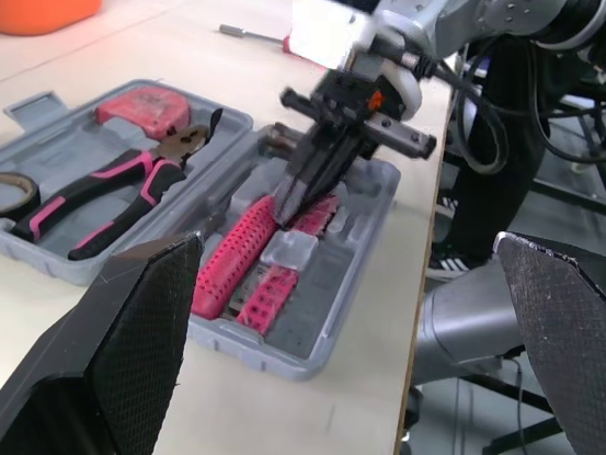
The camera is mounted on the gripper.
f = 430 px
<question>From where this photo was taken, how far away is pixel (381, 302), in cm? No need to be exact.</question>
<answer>Pixel (381, 302) appears at a camera distance of 26 cm.</answer>
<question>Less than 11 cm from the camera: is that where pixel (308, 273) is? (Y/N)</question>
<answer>N</answer>
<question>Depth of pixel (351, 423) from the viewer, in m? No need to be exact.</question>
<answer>The depth of pixel (351, 423) is 0.21 m.</answer>
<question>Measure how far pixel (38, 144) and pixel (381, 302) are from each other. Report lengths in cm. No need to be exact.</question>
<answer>The vector from pixel (38, 144) to pixel (381, 302) has a length of 26 cm.</answer>
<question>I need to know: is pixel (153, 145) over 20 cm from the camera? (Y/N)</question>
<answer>Y</answer>
